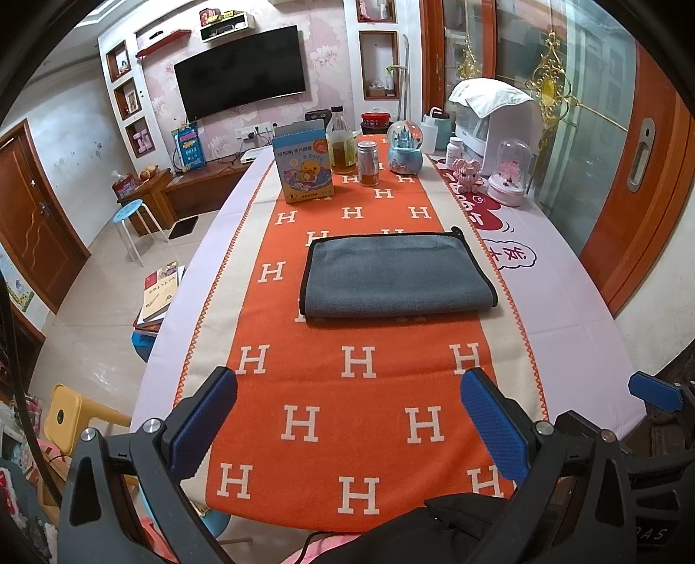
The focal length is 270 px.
the bottle located at (341, 142) depth value: 64 cm
depth reading for the stool located at (127, 210): 156 cm
the blue duck box located at (303, 167) depth estimate: 56 cm
